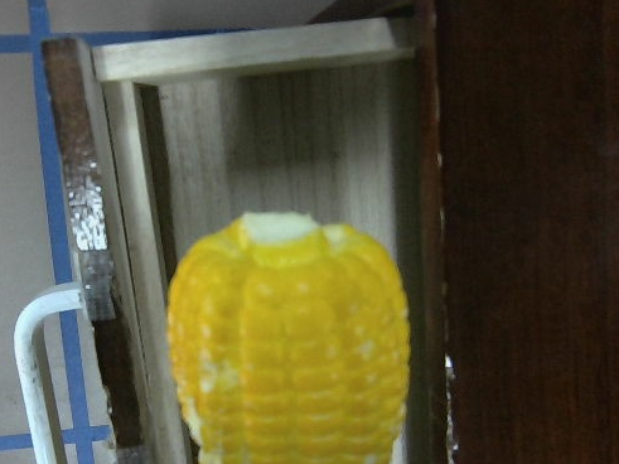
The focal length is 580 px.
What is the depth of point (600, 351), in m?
0.17
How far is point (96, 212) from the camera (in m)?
0.15
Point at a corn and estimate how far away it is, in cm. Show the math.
Position in the image: (290, 325)
Endpoints: (175, 380), (407, 380)
Apparent size = 407 - 175 = 232 px
Actual size ~ 4.4 cm
Distance = focal length * actual size / apparent size = 580 * 4.4 / 232 = 11.0 cm
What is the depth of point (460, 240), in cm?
15.7
